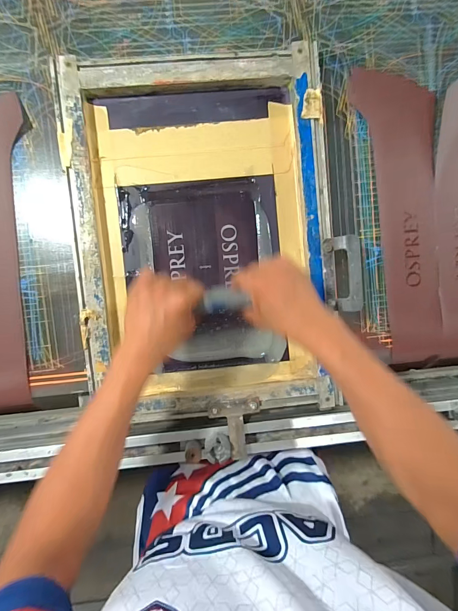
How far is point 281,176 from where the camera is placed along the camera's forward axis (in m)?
0.50

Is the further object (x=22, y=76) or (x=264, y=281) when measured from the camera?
(x=22, y=76)

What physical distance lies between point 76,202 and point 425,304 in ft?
1.92

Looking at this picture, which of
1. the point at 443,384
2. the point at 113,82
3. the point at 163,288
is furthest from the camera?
the point at 443,384

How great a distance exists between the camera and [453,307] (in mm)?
554

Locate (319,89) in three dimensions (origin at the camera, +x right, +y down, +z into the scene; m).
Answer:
(0.136, -0.327, 0.476)

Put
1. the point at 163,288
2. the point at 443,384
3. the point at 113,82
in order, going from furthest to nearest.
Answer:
the point at 443,384 → the point at 113,82 → the point at 163,288

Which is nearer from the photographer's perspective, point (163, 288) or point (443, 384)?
point (163, 288)

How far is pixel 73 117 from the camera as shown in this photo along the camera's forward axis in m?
0.44

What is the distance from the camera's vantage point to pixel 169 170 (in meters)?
0.48

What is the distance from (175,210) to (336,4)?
413mm

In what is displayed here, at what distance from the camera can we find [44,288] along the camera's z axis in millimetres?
479

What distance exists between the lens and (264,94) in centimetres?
48.8

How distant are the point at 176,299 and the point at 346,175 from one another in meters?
0.36

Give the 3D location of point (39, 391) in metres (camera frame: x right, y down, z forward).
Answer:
(-0.306, 0.138, 0.491)

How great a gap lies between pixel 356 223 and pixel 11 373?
0.62m

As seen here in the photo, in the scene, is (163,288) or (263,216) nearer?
(163,288)

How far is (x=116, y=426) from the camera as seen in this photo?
0.33 m

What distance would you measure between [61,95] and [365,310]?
1.910 ft

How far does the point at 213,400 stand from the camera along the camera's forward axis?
49.5cm

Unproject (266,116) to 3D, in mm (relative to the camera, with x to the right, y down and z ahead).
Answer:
(58, -301, 495)

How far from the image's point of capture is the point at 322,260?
49.6 cm

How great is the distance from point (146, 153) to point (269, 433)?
497 millimetres
